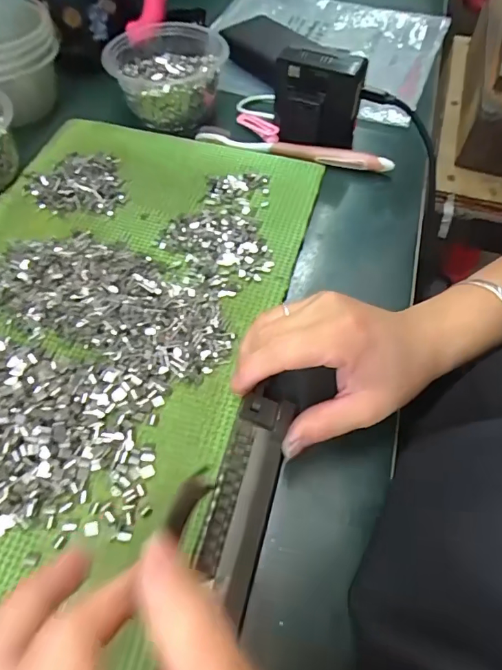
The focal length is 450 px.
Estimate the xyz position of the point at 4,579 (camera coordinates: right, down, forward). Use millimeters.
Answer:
(-127, 126, 230)

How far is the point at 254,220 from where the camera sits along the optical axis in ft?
1.213

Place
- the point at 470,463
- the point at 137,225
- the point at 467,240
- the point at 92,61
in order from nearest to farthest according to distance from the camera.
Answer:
the point at 470,463 → the point at 137,225 → the point at 467,240 → the point at 92,61

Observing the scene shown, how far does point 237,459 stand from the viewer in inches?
9.93

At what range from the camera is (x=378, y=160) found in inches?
16.08

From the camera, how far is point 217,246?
1.145 feet

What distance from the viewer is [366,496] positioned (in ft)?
0.853

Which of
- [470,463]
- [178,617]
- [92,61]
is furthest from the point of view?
[92,61]

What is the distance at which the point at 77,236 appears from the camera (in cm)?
35.4

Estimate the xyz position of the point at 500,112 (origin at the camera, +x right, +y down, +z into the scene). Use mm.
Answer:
(219, -195, 392)

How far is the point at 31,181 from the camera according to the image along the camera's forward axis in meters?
0.397

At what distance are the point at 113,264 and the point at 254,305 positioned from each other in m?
0.105

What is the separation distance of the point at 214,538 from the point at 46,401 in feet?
0.424

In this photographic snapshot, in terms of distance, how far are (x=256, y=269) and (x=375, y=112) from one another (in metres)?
0.246

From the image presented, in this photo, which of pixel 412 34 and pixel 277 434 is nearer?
pixel 277 434

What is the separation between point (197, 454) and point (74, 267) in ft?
0.502

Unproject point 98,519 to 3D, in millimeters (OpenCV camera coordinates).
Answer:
(-83, 100, 243)

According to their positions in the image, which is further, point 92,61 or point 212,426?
point 92,61

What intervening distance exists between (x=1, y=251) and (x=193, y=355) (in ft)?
0.619

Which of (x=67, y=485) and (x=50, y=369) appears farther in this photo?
(x=50, y=369)

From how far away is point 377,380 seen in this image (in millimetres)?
243

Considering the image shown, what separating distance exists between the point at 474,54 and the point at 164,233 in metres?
0.387

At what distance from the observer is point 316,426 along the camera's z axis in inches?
9.76
